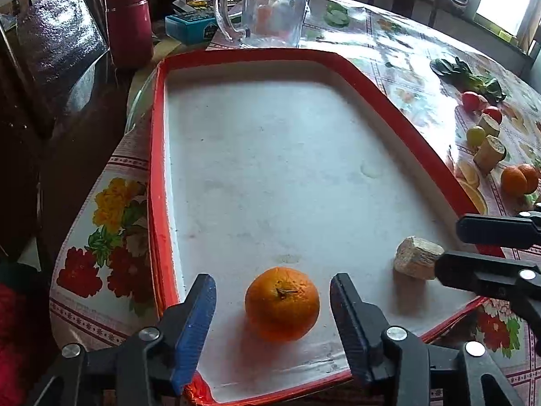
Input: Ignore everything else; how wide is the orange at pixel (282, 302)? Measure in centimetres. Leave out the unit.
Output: 3.4
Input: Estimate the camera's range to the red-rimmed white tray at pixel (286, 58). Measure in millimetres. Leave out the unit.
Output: 285
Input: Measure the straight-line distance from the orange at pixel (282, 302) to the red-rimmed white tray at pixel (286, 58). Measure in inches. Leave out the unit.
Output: 10.7
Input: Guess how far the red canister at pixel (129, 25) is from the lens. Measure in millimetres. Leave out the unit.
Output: 300
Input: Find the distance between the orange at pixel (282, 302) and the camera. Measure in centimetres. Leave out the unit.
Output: 11.3
